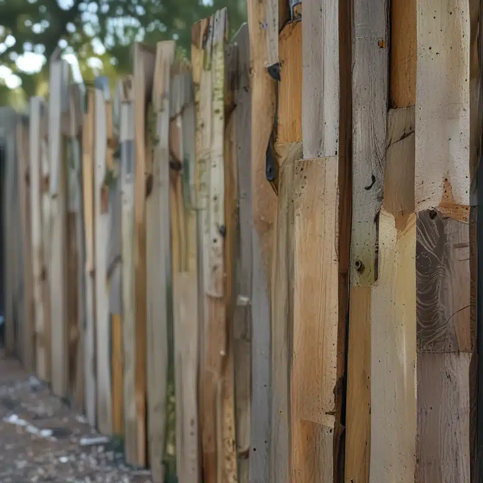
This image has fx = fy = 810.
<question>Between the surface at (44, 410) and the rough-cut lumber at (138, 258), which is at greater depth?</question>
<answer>The surface at (44, 410)</answer>
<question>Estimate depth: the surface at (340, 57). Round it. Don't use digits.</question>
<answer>Two hundred forty-eight centimetres</answer>
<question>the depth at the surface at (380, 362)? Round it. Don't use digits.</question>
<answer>Two hundred forty centimetres</answer>
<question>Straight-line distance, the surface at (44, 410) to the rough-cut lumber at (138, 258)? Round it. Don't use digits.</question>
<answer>One hundred twenty-four centimetres</answer>
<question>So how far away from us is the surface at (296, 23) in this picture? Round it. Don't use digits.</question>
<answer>Two hundred sixty-one centimetres</answer>
